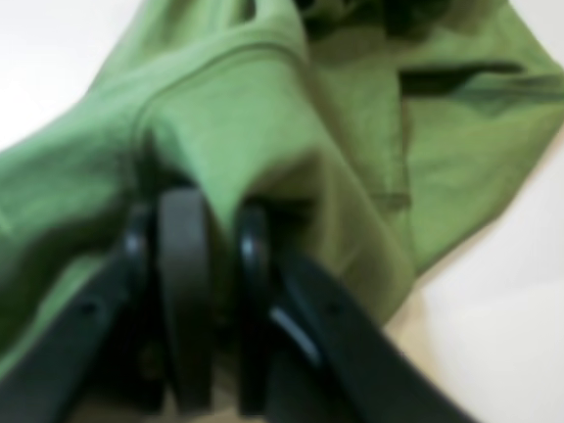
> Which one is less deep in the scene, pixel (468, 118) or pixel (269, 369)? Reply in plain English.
Pixel (468, 118) and pixel (269, 369) differ in depth, and the closer of them is pixel (269, 369).
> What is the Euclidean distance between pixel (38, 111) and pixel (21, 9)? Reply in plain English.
The real-world distance between pixel (38, 111) and pixel (21, 9) is approximately 6.0 centimetres.
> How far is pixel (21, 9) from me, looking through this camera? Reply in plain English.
The estimated depth of pixel (21, 9) from the camera is 26.8 centimetres.
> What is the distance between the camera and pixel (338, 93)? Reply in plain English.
In this image, the depth of pixel (338, 93) is roughly 24.1 centimetres.
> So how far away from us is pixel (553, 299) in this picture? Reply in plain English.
From where the picture was taken, pixel (553, 299) is about 25.3 centimetres away.
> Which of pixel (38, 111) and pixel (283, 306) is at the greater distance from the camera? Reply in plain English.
In this photo, of pixel (38, 111) and pixel (283, 306), the more distant one is pixel (38, 111).
